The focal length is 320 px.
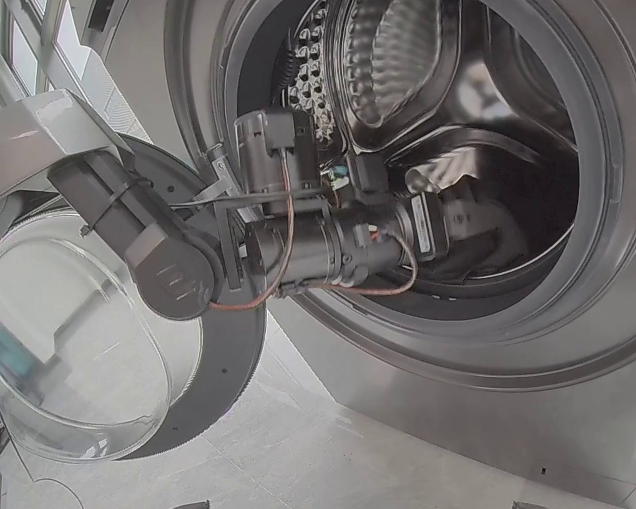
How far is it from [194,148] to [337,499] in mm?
584

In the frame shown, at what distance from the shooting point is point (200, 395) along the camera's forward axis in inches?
15.92

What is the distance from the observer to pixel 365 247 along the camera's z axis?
23.4cm

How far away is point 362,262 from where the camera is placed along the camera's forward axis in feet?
0.777

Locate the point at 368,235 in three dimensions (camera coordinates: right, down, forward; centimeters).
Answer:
(3.6, -1.4, 23.5)

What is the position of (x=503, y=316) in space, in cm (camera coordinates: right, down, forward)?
(15.1, 4.5, 23.6)

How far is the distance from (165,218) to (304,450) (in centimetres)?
57.4

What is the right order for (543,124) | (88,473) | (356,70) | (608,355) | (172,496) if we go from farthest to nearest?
(88,473) → (172,496) → (356,70) → (543,124) → (608,355)

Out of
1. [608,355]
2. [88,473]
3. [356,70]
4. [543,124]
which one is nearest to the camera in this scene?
[608,355]

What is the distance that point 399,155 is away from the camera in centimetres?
55.1

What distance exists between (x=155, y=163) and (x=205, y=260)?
19.0 cm

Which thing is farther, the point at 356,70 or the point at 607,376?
the point at 356,70

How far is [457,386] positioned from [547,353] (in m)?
0.124

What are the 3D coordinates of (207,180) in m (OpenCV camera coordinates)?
(-0.127, -0.089, 0.379)

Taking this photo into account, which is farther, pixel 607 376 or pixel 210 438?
pixel 210 438

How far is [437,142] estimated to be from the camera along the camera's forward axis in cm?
48.6

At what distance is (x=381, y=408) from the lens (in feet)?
1.652

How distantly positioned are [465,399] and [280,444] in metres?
0.471

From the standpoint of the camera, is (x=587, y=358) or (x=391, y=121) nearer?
(x=587, y=358)

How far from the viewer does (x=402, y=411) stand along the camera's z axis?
18.17 inches

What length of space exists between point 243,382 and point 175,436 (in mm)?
141

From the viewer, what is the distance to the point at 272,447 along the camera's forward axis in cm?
63.1

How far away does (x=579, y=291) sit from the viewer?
177 millimetres
